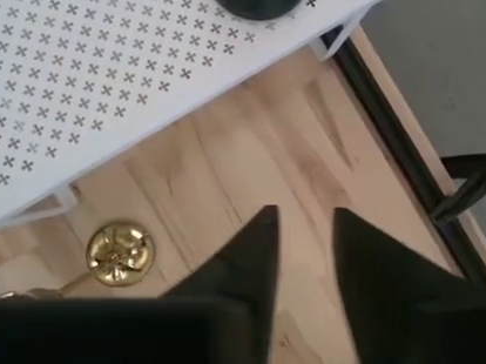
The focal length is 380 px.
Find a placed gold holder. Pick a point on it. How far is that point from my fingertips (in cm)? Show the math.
Where the fingertips would meet: pixel (308, 222), depth ~ 10.9 cm
Placed gold holder: pixel (120, 253), depth ~ 37.9 cm
Forward = object depth - fingertip depth = 37.9 - 10.9 = 27.0 cm
Right of the fingertips ~ -16.0 cm
Down from the fingertips ~ 7.6 cm
Distance = sqrt(forward**2 + right**2 + down**2) = sqrt(27.0**2 + (-16.0)**2 + 7.6**2) = 32.3 cm
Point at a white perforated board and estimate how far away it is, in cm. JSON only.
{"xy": [67, 42], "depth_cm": 23.9}
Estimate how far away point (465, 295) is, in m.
0.060
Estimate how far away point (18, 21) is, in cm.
23.7
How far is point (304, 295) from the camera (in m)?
0.387
